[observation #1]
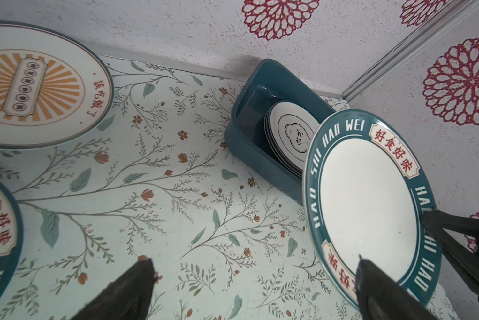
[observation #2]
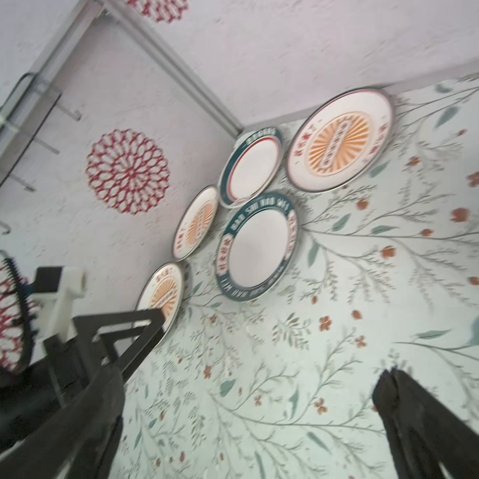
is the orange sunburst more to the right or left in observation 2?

right

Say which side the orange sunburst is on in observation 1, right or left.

left

